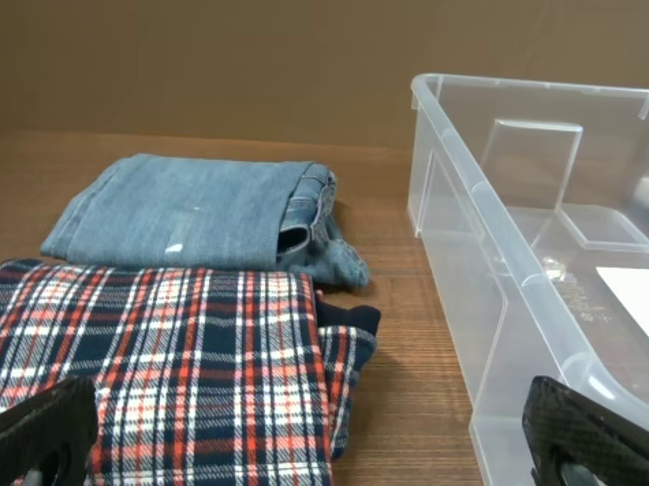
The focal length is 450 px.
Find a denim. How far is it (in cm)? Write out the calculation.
Location: (226, 215)
Edges: (70, 202), (336, 225)
Span in pixels = √((336 - 70)² + (225 - 202)²) = 267 px
True span ≈ 22.9 cm
Depth = focal length × true span / span in pixels = 450 × 22.9 / 267 = 38.6 cm
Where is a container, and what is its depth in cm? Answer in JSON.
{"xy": [573, 176], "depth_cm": 47.7}
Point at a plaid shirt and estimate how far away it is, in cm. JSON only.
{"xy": [196, 343], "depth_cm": 25.4}
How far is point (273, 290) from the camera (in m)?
0.290
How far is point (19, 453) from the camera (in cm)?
7.1
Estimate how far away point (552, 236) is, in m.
0.448
